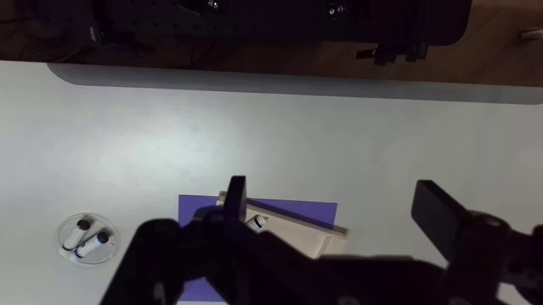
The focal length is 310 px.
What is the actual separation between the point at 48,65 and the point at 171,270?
0.580 meters

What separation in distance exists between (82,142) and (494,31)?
1.706 m

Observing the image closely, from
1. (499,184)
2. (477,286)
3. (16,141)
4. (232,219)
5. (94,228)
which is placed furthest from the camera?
(499,184)

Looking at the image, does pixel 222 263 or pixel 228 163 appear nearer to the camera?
pixel 222 263

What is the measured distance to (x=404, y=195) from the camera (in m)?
0.671

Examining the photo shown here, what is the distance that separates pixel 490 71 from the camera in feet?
4.889

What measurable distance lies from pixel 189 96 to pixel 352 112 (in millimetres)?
309

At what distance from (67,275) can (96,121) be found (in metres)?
0.343

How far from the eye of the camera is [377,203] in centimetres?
66.9

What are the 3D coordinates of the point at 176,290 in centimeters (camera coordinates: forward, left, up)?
(10.6, 3.3, -4.7)

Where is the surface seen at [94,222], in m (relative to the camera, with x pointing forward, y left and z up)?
(0.619, 0.355, -0.137)

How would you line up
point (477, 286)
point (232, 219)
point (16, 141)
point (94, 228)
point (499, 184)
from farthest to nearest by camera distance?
point (499, 184) > point (94, 228) > point (16, 141) > point (232, 219) > point (477, 286)

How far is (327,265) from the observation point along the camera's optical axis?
87mm

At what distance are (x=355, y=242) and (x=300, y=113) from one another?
0.320 meters

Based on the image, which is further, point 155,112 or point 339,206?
point 339,206

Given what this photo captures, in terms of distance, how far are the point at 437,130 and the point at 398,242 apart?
26.4cm

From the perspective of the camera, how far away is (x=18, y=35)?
1.147 meters

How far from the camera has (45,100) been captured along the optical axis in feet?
1.773

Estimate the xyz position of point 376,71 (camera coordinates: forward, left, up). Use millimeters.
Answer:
(1439, -478, 383)

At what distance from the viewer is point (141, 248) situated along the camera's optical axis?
0.316 feet

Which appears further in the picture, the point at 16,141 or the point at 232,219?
the point at 16,141

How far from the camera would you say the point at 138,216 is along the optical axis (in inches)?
24.63

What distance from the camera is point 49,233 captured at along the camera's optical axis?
2.020 feet
